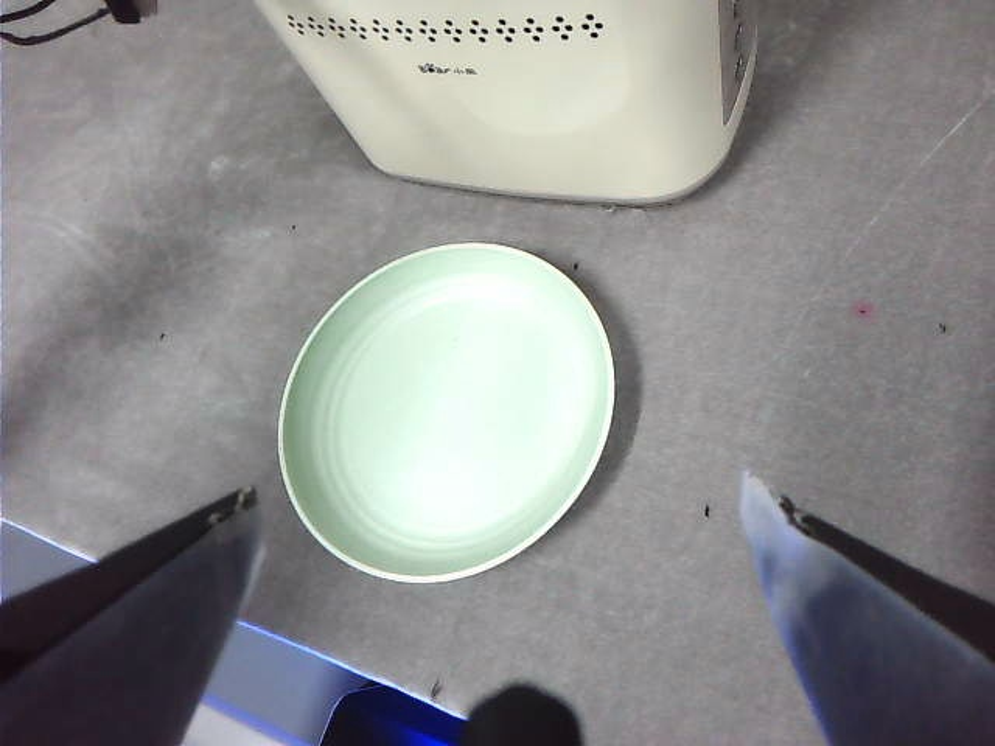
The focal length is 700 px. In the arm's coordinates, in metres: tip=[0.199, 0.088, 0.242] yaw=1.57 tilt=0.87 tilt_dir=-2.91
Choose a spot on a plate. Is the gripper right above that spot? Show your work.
Plate: pixel (446, 412)
Where the gripper would land: (635, 641)
Error right in the image ≈ -0.099 m
Error up in the image ≈ 0.126 m
Image right, in the arm's axes = (cos(yaw), sin(yaw)) = (cos(1.57), sin(1.57)) = (0.001, 1.000)
Image up, in the arm's axes = (-sin(yaw), cos(yaw)) = (-1.000, 0.001)
Move = error right × image right + error up × image up = -0.099 × (0.001, 1.000) + 0.126 × (-1.000, 0.001) = (-0.126, -0.099) m
New position = tip + move = (0.199, 0.088) + (-0.126, -0.099) = (0.073, -0.011) m
Distance to move = √((-0.126)² + (-0.099)²) = 0.160 m
Lined up (within 0.02 m)? 0.160 ≥ 0.02, so no
